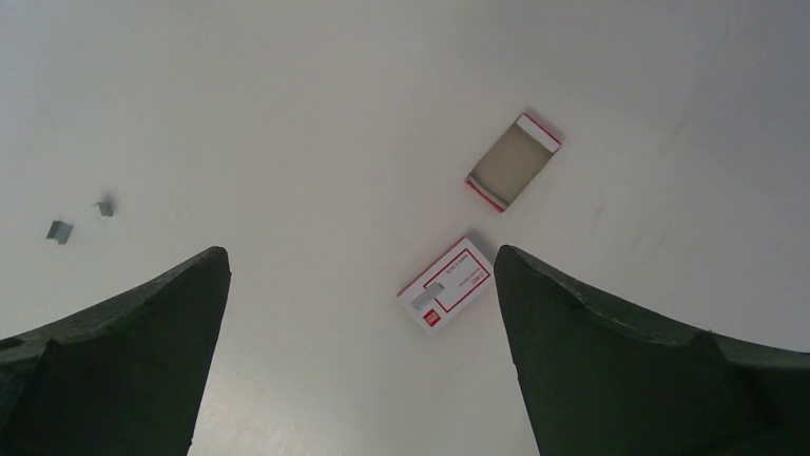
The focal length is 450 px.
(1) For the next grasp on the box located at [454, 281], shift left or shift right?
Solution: right
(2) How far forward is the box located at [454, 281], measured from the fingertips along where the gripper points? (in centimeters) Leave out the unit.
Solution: 8.3
